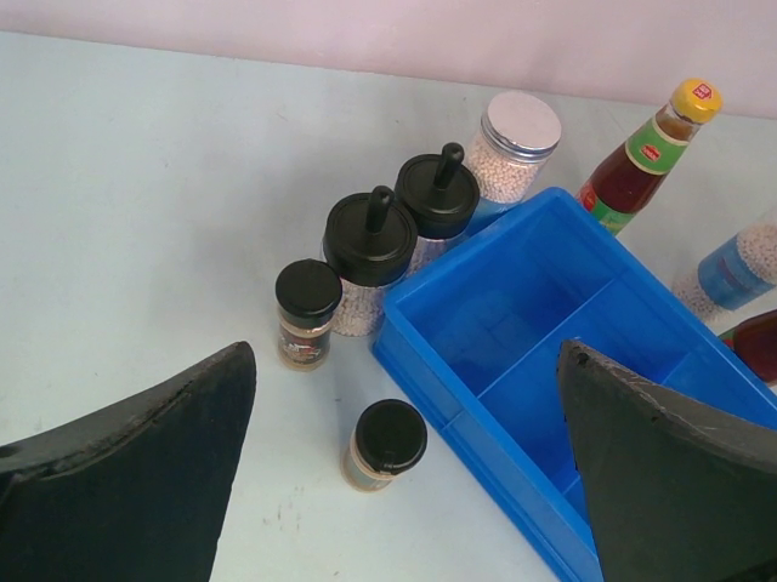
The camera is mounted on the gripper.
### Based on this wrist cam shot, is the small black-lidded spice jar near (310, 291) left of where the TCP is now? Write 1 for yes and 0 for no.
1

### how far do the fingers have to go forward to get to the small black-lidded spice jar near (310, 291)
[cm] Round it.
12 cm

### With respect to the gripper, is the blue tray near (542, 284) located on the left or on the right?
Right

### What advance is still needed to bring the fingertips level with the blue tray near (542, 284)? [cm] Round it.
23 cm

